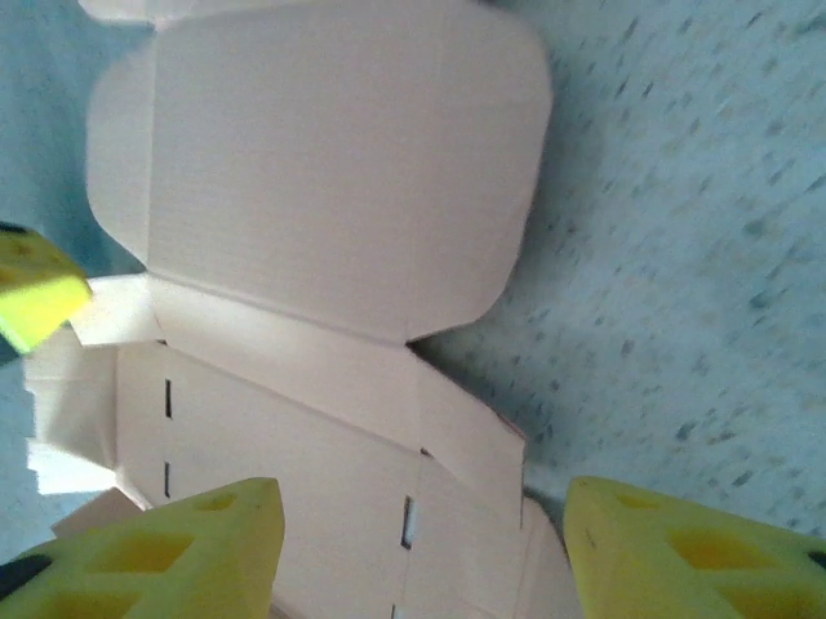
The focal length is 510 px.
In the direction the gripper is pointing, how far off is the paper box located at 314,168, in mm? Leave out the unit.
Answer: 101
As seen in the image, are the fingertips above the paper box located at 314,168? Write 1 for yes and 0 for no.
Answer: 0
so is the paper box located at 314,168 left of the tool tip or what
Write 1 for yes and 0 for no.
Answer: 1
